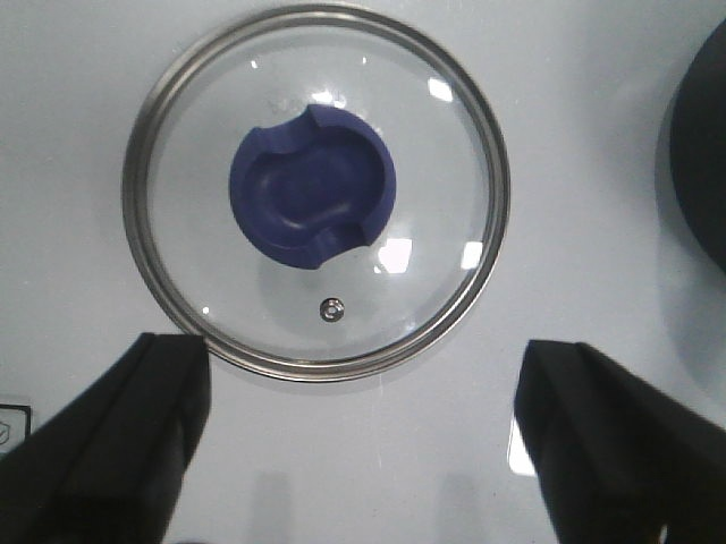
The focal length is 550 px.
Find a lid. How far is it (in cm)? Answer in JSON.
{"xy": [315, 178], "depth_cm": 21.3}
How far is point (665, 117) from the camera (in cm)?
26.4
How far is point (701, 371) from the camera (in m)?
0.267
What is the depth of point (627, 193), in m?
0.265
